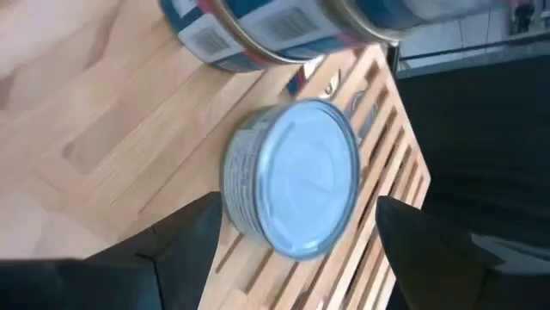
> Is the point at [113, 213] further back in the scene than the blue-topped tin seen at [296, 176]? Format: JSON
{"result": false}
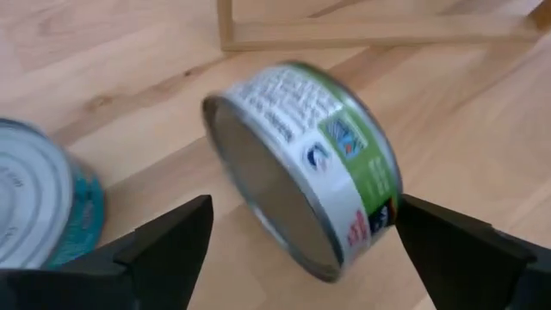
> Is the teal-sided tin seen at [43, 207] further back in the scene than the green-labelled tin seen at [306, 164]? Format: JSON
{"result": true}
